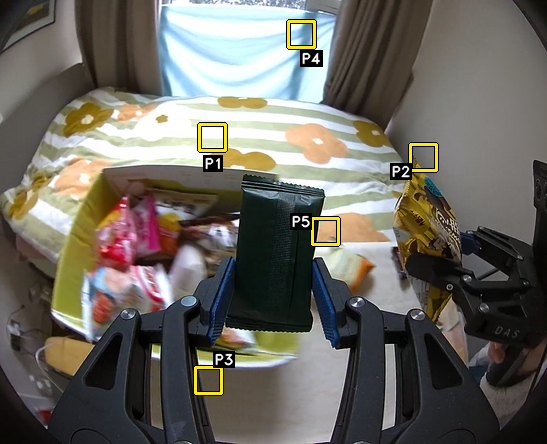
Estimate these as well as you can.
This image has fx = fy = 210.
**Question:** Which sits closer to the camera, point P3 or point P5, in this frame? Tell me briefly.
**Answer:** That's point P3.

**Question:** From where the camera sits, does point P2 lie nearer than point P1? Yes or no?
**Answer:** No

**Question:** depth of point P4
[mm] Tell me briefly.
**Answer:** That's 922 millimetres.

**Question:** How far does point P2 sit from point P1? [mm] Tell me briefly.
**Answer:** I'd say 1106 millimetres.

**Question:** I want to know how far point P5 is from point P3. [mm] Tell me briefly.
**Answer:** 467 millimetres

